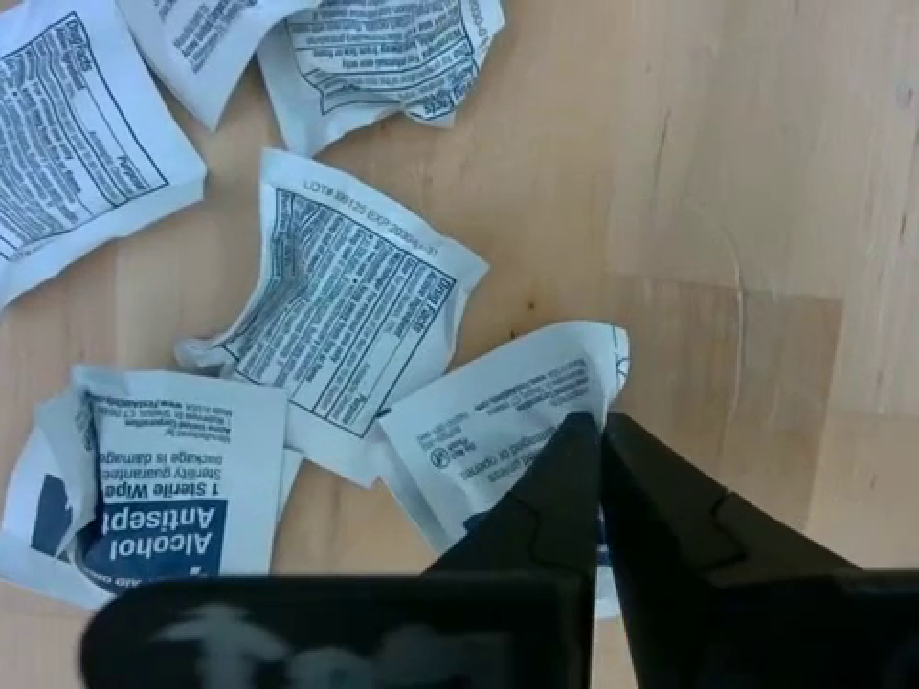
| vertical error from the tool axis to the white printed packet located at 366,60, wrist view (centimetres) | 6.3 up |
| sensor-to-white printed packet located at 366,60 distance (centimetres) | 10.0 |
